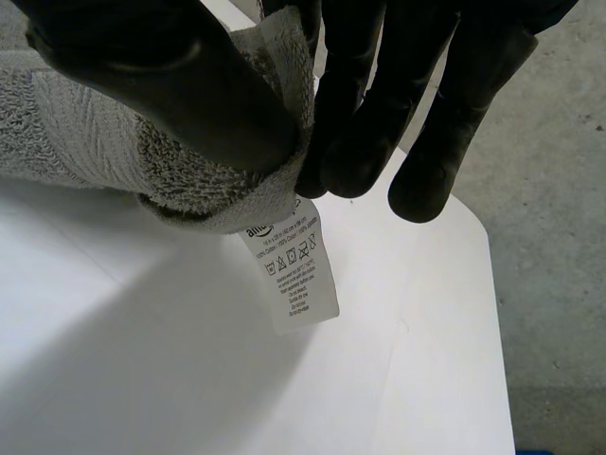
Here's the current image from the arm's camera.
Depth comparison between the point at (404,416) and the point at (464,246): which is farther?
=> The point at (464,246).
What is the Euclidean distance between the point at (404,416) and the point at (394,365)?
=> Approx. 1.4 in.
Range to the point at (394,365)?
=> Approx. 10.4 in.
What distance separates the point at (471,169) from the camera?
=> Approx. 24.4 in.
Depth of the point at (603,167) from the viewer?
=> Approx. 21.6 in.
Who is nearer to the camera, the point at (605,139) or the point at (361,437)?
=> The point at (361,437).
